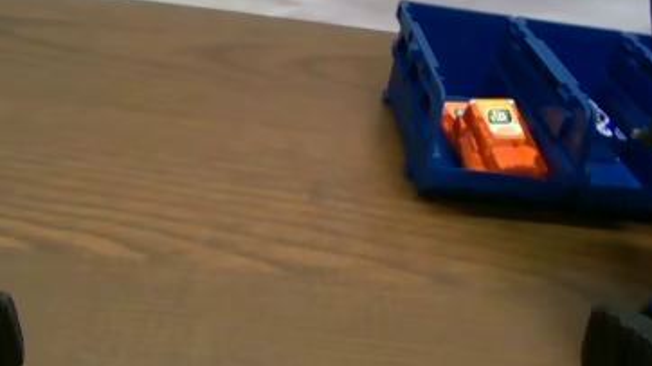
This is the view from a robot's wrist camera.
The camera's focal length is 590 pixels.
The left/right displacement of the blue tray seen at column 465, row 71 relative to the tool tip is one hundred twenty-four millimetres right.
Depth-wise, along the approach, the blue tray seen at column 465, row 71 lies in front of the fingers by four hundred four millimetres.
